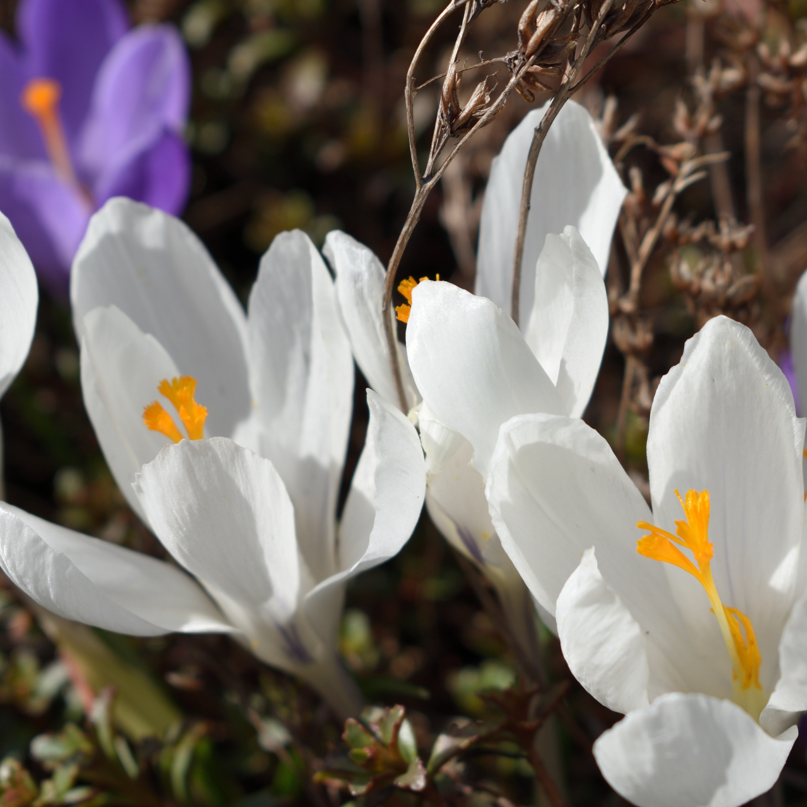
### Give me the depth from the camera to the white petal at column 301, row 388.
14.4 centimetres.

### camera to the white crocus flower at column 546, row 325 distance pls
13.0 centimetres.

